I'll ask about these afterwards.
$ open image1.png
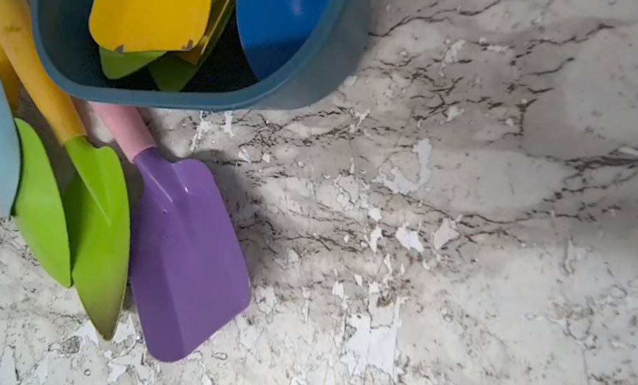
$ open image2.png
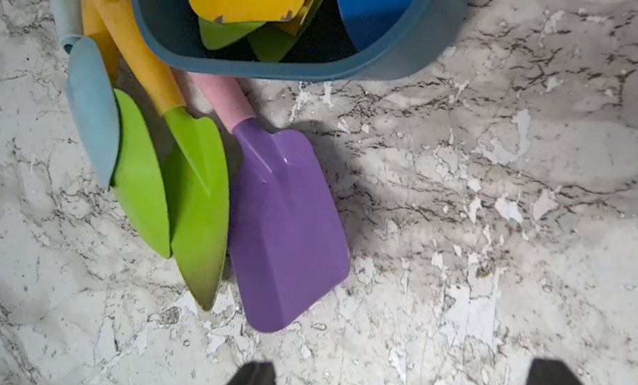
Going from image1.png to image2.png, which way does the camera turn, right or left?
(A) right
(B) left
B
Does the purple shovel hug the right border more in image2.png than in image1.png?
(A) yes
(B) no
A
